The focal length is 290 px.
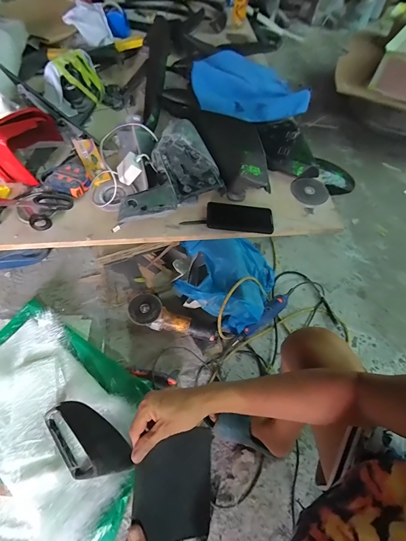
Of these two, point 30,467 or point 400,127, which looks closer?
point 30,467

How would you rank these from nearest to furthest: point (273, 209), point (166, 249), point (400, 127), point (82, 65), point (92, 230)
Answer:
1. point (92, 230)
2. point (273, 209)
3. point (82, 65)
4. point (166, 249)
5. point (400, 127)

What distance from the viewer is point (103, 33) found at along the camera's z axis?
3.436 feet

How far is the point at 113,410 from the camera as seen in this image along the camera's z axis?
76.3 centimetres

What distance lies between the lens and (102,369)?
2.715ft

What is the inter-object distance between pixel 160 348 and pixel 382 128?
1645 millimetres

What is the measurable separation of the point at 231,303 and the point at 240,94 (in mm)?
683

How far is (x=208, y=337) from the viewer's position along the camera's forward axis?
904mm

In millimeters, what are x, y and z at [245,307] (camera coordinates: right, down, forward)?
(125, 107, 834)

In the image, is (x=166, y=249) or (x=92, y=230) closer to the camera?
(x=92, y=230)

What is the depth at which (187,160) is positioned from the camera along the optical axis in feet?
2.269

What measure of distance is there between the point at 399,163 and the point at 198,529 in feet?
5.817

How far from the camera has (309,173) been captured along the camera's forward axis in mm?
783

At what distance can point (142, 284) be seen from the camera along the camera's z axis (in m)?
1.025

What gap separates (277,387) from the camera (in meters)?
0.402

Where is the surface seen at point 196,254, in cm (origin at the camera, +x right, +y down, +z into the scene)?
(-2.2, -5.6, 103.0)

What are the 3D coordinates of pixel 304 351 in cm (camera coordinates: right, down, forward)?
(16.3, 12.9, 45.8)

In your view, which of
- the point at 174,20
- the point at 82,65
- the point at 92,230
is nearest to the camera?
the point at 92,230

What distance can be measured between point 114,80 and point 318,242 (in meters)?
0.940

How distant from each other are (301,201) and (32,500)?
3.199ft

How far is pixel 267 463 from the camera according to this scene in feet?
2.500

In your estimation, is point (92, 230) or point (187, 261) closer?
point (92, 230)

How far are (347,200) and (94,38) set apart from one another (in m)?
1.190
